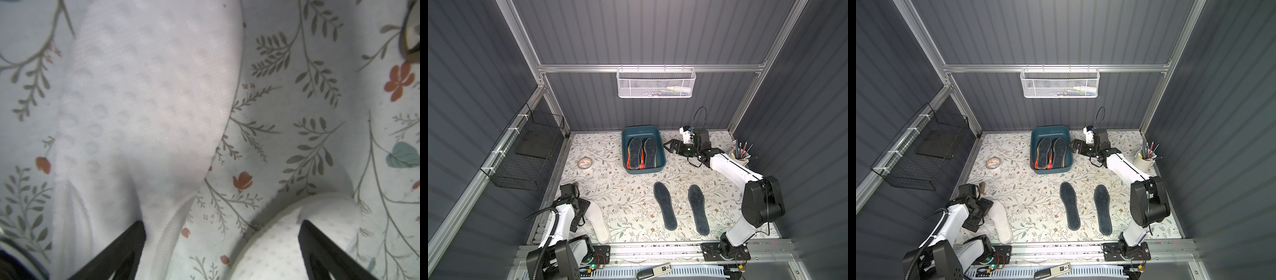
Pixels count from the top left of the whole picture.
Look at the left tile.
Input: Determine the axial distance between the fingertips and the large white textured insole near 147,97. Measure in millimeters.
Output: 12 mm in the pointing direction.
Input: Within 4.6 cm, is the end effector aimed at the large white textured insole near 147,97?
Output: no
